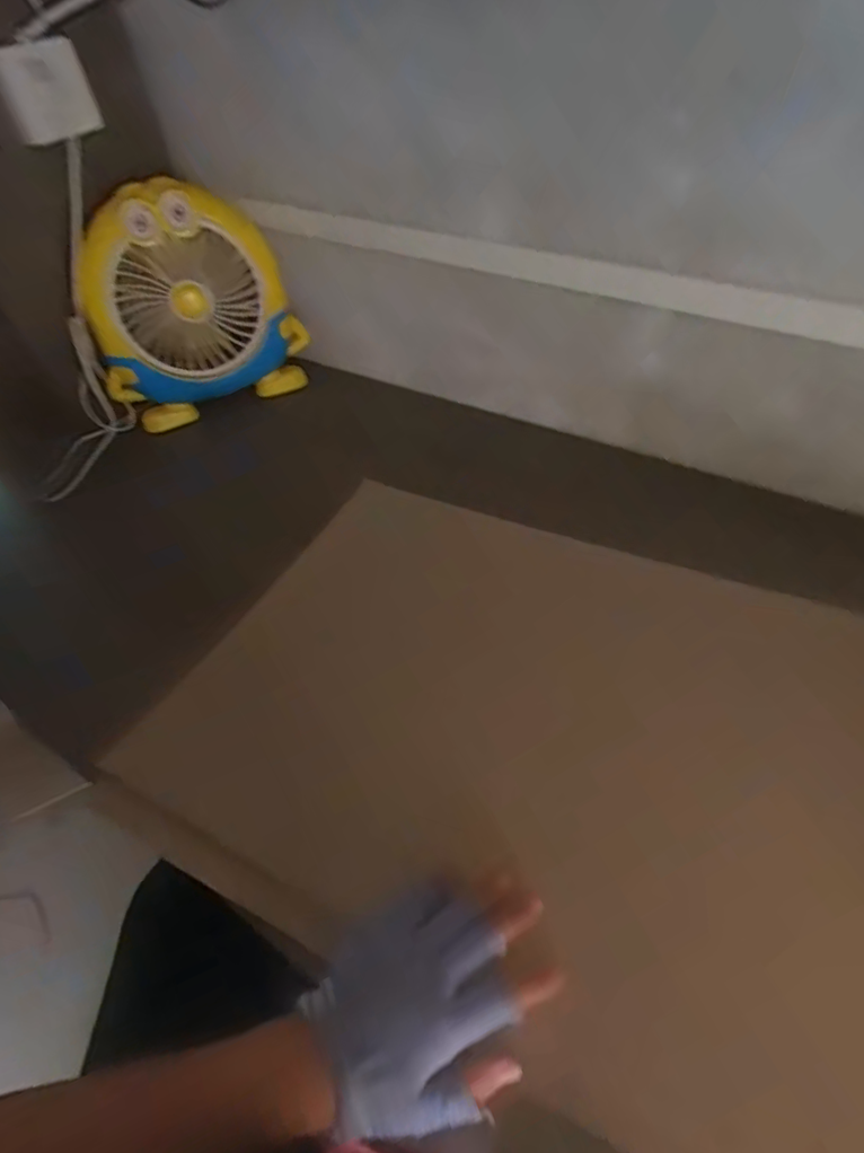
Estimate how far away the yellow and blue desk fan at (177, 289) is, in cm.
84.2
